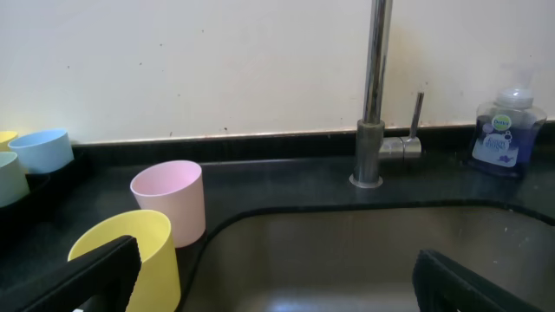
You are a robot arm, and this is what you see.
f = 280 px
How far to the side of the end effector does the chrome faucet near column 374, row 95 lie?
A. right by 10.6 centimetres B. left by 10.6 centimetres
A.
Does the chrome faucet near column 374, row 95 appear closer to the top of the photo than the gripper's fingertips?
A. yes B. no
A.
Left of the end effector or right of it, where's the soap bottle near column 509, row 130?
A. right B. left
A.
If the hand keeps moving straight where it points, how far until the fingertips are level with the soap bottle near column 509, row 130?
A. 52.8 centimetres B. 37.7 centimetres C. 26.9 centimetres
C.
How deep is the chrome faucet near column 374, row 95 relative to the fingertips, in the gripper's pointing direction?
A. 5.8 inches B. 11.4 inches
B.
